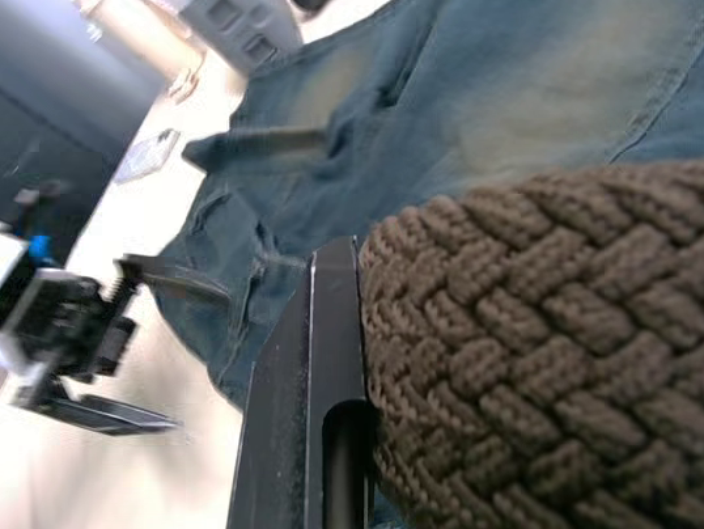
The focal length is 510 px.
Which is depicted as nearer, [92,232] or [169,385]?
[169,385]

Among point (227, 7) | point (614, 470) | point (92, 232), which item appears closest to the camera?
point (614, 470)

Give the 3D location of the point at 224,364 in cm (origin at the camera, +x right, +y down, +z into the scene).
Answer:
(-8.3, 6.5, 33.4)

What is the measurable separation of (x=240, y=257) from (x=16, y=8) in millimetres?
835

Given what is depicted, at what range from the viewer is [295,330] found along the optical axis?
2.84 inches

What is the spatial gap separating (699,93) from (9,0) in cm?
106.8

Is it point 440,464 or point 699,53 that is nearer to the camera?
point 440,464

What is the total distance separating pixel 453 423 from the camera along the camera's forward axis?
2.48 inches

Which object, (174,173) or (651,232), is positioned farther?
(174,173)

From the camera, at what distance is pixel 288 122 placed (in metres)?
0.505

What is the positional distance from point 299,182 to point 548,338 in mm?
385

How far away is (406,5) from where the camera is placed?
0.441m

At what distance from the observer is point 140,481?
14.85 inches

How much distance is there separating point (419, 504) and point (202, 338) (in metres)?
0.327

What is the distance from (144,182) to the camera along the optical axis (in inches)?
27.83

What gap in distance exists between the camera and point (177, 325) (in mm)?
404

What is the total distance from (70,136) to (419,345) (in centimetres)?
102.0

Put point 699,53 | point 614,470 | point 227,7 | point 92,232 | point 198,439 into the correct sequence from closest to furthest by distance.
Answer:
point 614,470 → point 699,53 → point 198,439 → point 227,7 → point 92,232

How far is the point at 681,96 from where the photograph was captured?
240mm

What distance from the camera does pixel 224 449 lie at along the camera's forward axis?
336 mm

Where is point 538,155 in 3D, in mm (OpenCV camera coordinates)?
(102, -60, 278)

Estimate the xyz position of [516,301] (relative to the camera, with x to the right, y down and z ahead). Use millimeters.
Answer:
(20, 5, 63)

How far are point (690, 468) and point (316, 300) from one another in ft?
0.158
